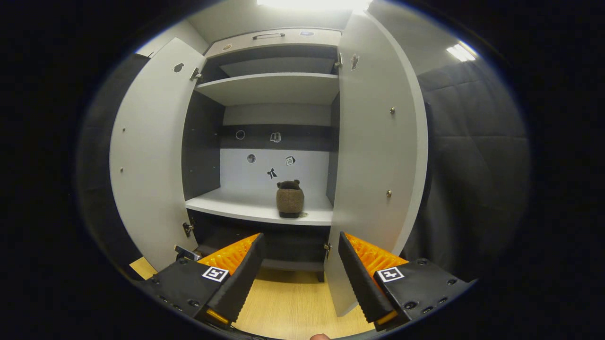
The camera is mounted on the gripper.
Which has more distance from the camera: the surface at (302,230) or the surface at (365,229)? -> the surface at (302,230)
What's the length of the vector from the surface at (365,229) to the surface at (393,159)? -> about 11.5cm
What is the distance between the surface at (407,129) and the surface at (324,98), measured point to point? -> about 49.3cm
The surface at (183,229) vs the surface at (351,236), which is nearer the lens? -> the surface at (351,236)
